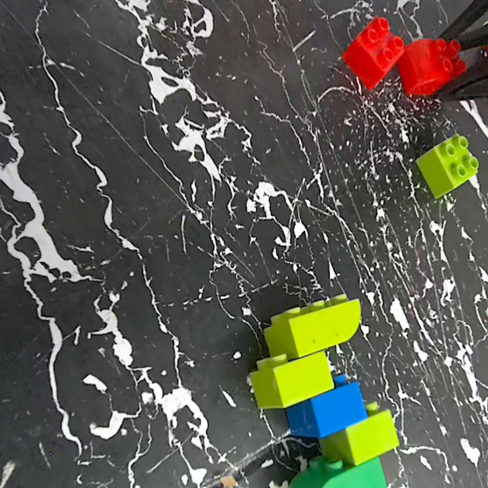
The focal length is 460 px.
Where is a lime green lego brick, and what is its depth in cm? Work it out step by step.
Position in the image: (307, 330)
Edge pixels: (266, 342), (360, 313)
Apparent size = √((360 - 266)² + (342 - 313)²) = 98 px
Real size ≈ 5.3 cm
Distance = focal length · real size / apparent size = 460 · 5.3 / 98 = 24.9 cm
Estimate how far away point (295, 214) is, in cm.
28.1
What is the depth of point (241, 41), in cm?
28.9
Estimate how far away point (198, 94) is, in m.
0.268
